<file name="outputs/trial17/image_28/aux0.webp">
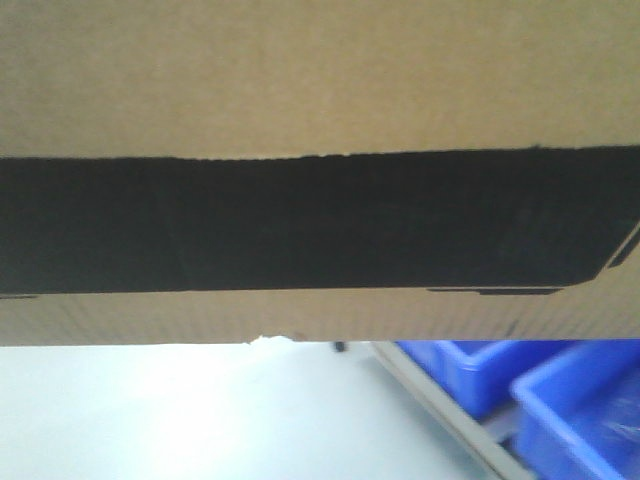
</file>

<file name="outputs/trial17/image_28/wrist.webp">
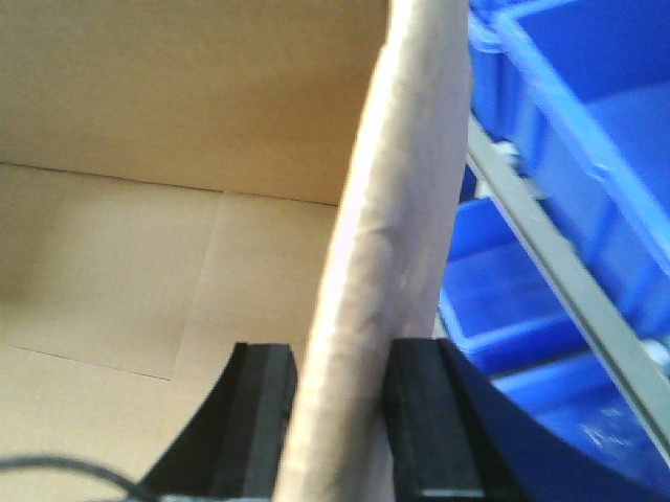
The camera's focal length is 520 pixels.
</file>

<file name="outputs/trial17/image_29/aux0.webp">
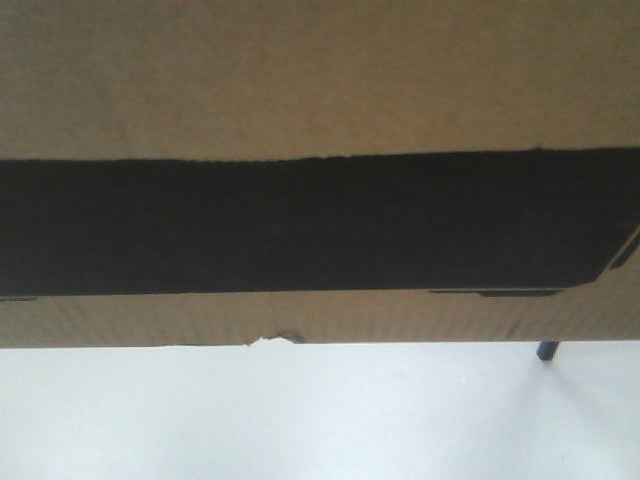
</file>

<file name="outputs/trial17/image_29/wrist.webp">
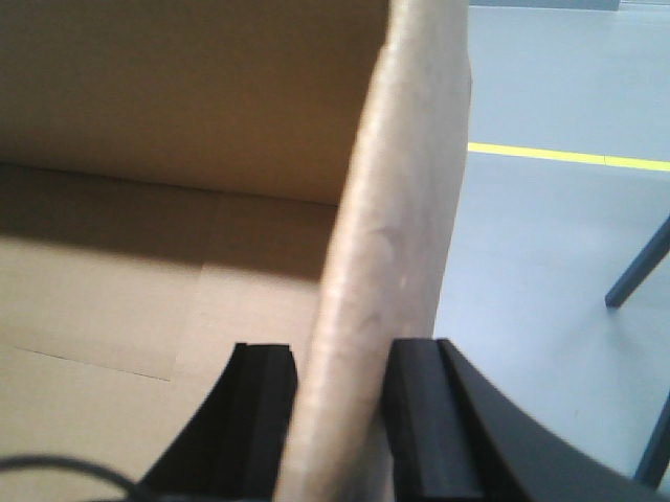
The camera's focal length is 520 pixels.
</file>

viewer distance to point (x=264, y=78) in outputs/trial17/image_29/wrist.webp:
0.177 meters
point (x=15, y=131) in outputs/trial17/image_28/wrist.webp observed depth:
0.320 meters
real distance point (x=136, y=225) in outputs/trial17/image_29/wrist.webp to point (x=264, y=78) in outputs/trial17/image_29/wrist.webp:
0.213 meters
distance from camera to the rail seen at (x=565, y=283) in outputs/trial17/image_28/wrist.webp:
0.592 meters
